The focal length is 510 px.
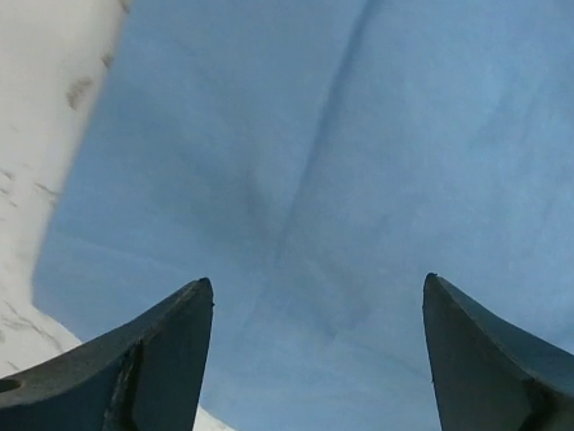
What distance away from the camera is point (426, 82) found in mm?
229

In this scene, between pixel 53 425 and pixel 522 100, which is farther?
pixel 522 100

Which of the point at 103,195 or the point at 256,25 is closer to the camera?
the point at 256,25

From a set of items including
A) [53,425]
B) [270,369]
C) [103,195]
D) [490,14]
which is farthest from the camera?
[270,369]

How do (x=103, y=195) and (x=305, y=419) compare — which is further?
(x=305, y=419)

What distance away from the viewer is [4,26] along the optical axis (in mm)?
226

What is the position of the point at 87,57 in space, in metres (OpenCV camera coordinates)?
(-0.087, -0.069, 0.229)

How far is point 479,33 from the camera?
223 millimetres

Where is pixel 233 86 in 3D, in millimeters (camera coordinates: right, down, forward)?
(-24, -58, 231)

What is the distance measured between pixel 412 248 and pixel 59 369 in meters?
0.195

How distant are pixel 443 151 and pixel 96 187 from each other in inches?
6.47

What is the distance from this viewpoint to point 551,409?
64mm

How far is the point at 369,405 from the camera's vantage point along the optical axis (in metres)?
0.279

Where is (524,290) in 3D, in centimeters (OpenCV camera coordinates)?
(12.4, 3.9, 25.7)

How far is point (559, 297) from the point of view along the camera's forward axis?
0.845 feet

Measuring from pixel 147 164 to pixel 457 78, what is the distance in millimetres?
148

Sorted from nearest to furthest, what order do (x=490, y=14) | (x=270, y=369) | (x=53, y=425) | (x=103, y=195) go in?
1. (x=53, y=425)
2. (x=490, y=14)
3. (x=103, y=195)
4. (x=270, y=369)

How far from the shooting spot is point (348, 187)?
0.243 meters

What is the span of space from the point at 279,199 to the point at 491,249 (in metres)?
0.110

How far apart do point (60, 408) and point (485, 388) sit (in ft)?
0.231

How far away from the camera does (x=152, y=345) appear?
0.097 meters

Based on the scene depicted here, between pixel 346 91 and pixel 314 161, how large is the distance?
3.5 cm

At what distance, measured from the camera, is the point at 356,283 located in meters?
0.257
